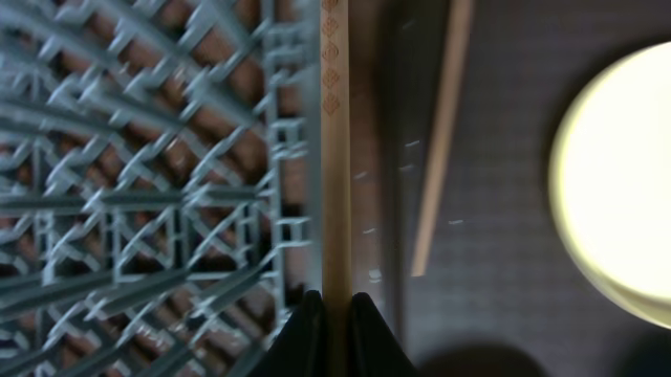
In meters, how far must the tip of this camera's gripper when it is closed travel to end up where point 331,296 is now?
0.012

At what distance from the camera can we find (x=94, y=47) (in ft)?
0.807

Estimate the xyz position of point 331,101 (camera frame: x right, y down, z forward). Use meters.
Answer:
(-0.002, -0.022, 0.086)

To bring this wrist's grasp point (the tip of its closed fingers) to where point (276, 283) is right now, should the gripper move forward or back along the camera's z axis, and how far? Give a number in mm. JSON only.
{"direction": "forward", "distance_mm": 140}

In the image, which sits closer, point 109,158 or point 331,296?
point 331,296

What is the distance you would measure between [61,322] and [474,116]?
0.325 meters

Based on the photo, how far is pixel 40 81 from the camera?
244 millimetres

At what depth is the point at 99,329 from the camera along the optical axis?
24.2 cm

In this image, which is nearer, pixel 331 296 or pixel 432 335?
pixel 331 296

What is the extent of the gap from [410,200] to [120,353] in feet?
0.773

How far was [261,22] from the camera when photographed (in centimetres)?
24.1

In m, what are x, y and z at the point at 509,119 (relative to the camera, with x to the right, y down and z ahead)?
(0.120, -0.048, 0.239)

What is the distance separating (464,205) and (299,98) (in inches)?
5.43

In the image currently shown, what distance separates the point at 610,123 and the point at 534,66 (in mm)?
64

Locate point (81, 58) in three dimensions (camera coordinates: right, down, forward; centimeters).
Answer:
(-18.9, -9.6, 24.7)

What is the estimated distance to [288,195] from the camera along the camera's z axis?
9.36 inches

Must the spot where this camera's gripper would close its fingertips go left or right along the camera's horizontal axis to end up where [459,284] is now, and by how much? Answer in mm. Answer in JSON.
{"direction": "right", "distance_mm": 85}

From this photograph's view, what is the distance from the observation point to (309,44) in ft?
0.780

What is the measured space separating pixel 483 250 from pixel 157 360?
0.797 ft

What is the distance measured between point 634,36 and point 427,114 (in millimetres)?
154

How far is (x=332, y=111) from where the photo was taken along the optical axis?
8.6cm

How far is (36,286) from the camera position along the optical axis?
0.785ft

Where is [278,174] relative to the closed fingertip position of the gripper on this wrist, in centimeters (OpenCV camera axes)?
(-4.1, -4.4, 14.1)

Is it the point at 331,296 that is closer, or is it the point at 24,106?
the point at 331,296

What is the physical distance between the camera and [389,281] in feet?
0.785
